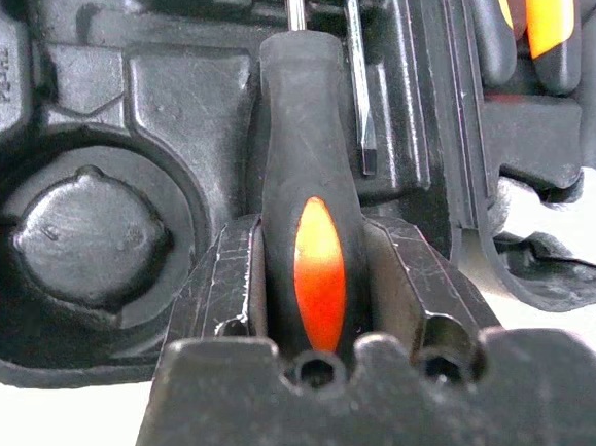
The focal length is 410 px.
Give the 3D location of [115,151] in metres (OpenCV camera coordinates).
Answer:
(-0.045, -0.018, 0.098)

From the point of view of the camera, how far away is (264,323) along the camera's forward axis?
0.245 ft

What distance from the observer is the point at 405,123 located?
0.414 ft

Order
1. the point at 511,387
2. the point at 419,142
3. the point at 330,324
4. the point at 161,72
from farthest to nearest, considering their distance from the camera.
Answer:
the point at 419,142, the point at 161,72, the point at 330,324, the point at 511,387

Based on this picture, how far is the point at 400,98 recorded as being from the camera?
0.127 meters

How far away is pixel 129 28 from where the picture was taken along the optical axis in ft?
0.339

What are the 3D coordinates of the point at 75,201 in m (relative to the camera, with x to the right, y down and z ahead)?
(-0.050, -0.005, 0.088)

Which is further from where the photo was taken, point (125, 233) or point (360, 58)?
point (360, 58)

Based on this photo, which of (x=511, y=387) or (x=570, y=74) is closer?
(x=511, y=387)

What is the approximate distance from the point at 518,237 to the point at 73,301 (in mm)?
134

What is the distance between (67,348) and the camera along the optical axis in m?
0.085

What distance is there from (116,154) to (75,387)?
2.10 inches

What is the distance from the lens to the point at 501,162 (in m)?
0.131

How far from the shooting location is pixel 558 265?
148mm

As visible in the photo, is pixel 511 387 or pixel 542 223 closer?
pixel 511 387

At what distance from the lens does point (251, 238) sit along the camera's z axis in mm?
82

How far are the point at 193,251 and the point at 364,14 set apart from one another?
0.093 m

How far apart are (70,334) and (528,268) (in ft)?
0.474

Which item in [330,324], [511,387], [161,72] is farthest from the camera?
[161,72]

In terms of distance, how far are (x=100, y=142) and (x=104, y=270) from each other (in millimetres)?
31

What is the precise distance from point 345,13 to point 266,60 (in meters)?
0.050

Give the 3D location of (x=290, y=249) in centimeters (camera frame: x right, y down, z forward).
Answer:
(-0.1, 0.5, 8.1)

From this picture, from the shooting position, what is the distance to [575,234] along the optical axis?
5.64 inches
